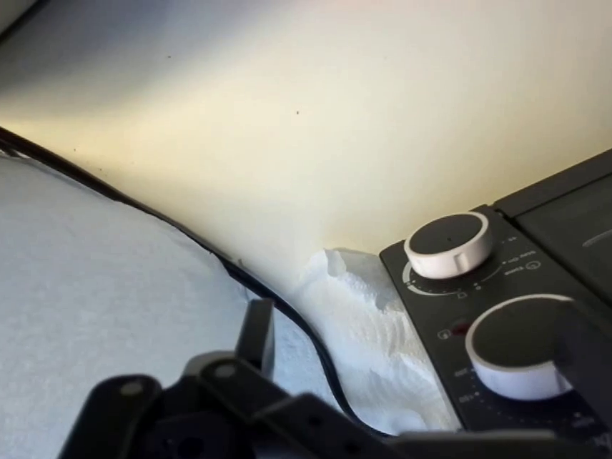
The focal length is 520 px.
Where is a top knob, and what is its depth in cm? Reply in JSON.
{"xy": [448, 247], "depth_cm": 24.2}
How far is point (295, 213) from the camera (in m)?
0.319
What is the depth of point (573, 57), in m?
0.290
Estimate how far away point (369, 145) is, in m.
0.306
